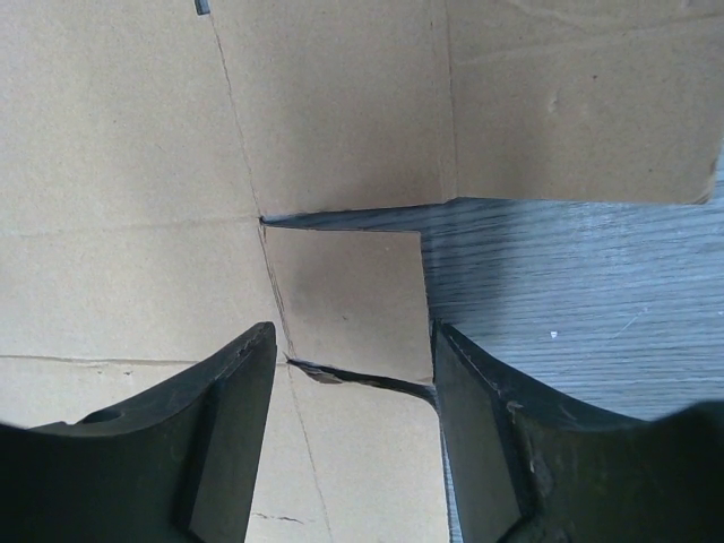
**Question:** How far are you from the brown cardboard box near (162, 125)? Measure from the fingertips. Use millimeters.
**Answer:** 89

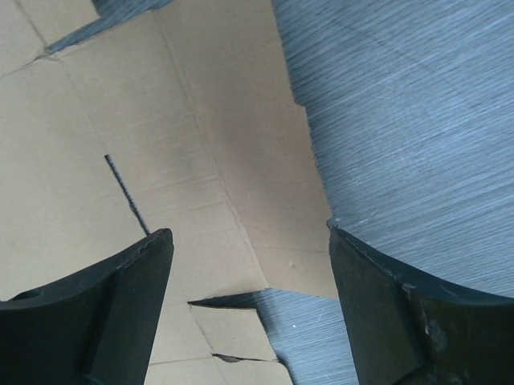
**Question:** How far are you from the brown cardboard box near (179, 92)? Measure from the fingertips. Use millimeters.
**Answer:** 85

